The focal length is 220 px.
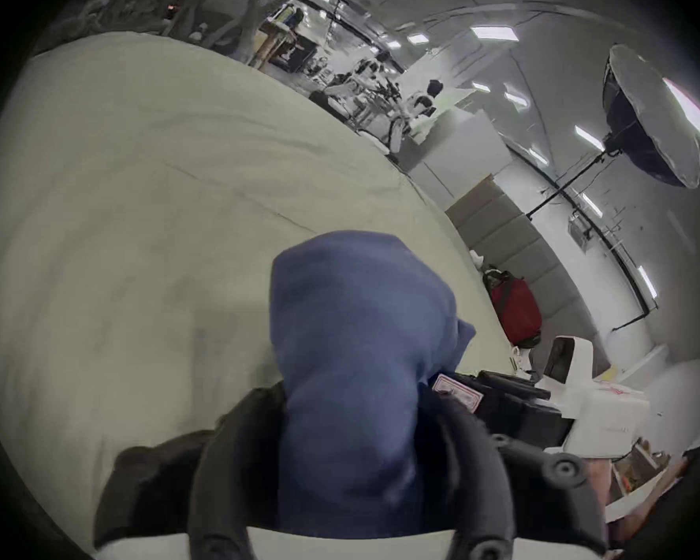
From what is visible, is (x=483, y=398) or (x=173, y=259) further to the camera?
(x=483, y=398)

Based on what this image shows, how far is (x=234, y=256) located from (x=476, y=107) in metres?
8.460

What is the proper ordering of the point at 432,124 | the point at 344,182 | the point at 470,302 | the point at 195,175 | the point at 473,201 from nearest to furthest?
1. the point at 195,175
2. the point at 344,182
3. the point at 470,302
4. the point at 473,201
5. the point at 432,124

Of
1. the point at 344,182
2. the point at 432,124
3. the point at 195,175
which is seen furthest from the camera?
the point at 432,124

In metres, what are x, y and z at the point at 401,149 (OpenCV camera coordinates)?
(0.837, -2.157, 3.260)

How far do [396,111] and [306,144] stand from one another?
112.11 inches

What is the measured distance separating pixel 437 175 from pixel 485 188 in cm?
220.0

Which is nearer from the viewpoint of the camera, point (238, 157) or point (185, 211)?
point (185, 211)

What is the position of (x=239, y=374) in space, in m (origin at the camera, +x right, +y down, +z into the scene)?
(-0.051, 0.043, 0.089)

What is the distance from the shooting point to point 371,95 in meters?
2.729

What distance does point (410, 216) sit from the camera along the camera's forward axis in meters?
0.490

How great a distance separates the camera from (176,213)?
0.106 m

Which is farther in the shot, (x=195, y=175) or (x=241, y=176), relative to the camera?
(x=241, y=176)

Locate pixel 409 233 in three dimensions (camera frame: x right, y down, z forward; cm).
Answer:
(11.1, -8.7, 40.4)

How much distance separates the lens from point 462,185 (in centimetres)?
296.1

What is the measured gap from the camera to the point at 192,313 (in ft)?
0.289

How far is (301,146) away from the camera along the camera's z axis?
29.8 centimetres

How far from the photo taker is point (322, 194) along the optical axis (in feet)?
0.808

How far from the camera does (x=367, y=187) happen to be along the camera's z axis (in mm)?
386

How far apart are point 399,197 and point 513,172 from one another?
8.064 m

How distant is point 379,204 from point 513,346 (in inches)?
27.68

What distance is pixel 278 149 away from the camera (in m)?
0.241

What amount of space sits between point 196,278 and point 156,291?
0.075ft
